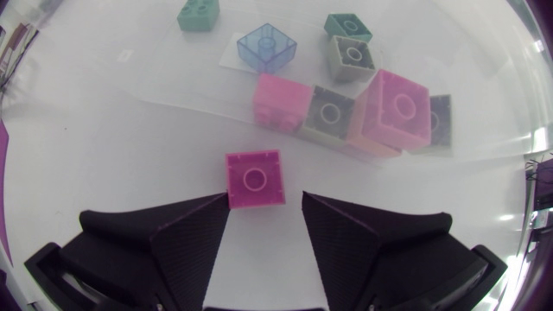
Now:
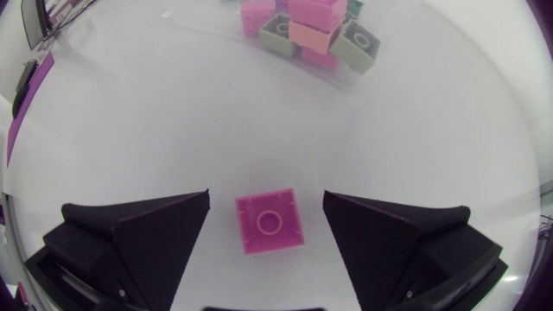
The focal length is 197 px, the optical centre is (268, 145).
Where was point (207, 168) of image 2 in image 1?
[286, 270]
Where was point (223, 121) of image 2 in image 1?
[284, 221]
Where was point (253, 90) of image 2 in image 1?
[303, 173]
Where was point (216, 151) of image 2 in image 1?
[289, 254]
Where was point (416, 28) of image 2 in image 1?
[413, 23]
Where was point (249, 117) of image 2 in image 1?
hidden
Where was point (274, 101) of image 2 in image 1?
[329, 181]
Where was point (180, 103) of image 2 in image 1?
hidden
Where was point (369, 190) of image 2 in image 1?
hidden
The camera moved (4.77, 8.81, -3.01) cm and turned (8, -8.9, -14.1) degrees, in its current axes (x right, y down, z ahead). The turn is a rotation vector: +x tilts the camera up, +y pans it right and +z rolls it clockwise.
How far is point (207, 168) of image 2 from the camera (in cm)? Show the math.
Same point in image 1: (286, 270)
Lens distortion: too large to triangulate
Depth by eye ≈ 13.0 cm
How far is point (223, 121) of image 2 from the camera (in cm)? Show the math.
Same point in image 1: (284, 221)
Lens distortion: small
With the camera's turn undone = (284, 221) rotated by (-8, 8.9, 14.1) degrees = (293, 262)
Shift in y = 262 - 121 = 141 px
Pixels from centre = 262 - 145 = 117 px
Depth = (focal length × move down - pixels from centre × move ahead) / shift = (197 × 8.81 - 117 × (-3.01)) / 141 = (1735.57 - (-352.17)) / 141 = 2087.74 / 141 = 14.8 cm
